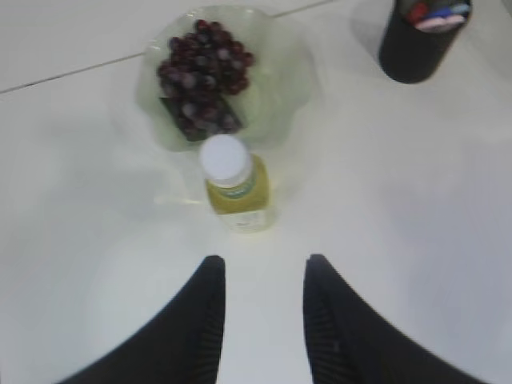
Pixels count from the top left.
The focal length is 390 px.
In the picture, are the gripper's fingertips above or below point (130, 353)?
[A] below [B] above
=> [B]
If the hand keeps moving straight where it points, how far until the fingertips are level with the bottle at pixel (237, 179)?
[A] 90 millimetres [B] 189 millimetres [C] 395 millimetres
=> [B]
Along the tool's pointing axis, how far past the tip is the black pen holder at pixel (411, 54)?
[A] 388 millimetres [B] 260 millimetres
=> [A]
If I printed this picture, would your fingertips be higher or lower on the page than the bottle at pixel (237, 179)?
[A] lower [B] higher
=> [A]
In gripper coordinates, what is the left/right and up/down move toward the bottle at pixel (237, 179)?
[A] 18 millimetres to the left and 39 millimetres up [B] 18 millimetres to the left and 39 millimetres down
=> [B]
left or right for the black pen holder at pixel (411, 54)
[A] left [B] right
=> [B]
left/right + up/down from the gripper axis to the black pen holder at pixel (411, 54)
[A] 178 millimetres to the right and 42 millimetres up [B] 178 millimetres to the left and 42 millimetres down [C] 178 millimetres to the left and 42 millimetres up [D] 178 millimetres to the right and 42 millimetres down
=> [A]
